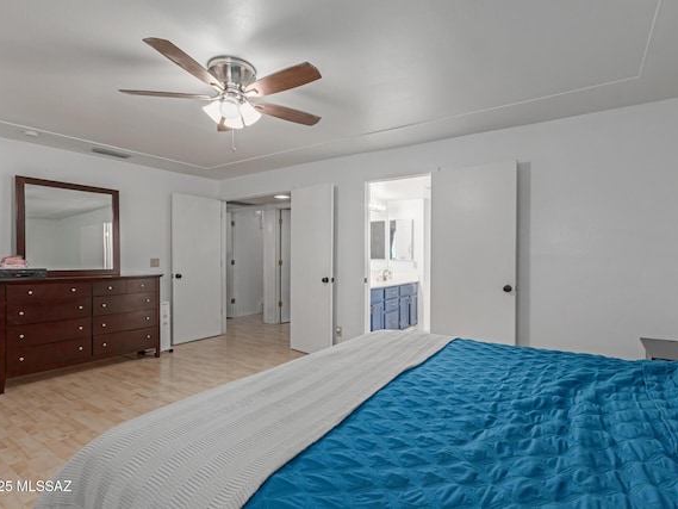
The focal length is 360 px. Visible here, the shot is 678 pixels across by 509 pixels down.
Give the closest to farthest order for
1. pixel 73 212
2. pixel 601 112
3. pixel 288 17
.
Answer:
pixel 288 17, pixel 601 112, pixel 73 212

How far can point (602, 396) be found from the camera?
1441mm

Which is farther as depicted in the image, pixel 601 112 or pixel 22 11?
pixel 601 112

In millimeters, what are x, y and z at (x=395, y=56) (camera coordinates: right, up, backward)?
(336, 1177, -2150)

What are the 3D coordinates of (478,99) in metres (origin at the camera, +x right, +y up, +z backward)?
(1.06, 1.17, -2.71)

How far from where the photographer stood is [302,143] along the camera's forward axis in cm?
389

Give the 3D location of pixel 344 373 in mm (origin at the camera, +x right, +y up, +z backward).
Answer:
(30, -560, -1706)

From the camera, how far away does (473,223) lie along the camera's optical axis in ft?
11.2

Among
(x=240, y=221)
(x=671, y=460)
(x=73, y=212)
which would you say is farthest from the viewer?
(x=240, y=221)

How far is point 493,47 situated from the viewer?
6.65 ft

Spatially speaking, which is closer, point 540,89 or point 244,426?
point 244,426

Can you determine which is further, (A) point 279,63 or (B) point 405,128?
(B) point 405,128

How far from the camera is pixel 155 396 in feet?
10.6

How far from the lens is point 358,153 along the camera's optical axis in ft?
14.0

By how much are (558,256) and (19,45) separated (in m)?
4.02

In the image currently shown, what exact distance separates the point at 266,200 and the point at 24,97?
3.88 meters

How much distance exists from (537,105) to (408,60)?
129cm

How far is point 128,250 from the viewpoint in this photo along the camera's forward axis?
188 inches

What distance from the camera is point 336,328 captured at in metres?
4.48

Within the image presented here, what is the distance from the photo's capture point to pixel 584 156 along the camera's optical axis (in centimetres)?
297

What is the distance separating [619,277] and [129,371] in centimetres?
476

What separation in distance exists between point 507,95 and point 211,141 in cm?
283

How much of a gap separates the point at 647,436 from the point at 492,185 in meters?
2.55
